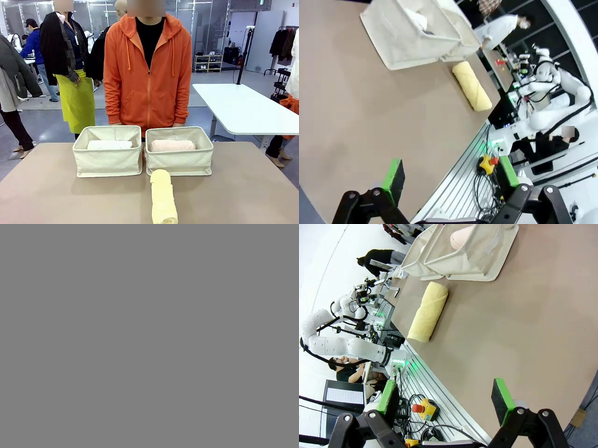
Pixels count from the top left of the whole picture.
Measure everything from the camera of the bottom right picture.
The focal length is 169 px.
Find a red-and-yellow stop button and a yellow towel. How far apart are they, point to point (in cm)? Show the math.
Red-and-yellow stop button: pixel (422, 408), depth ≈ 66.1 cm
Yellow towel: pixel (427, 312), depth ≈ 56.6 cm
Difference across the image ≈ 38.0 cm
Depth difference = 66.1 - 56.6 = 9.5 cm
Straight-line distance = sqrt(difference across the image^2 + depth difference^2) = sqrt(38.0^2 + 9.5^2) = 39.2 cm
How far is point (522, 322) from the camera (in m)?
0.328
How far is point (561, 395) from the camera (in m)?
0.224
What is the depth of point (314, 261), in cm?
335.1
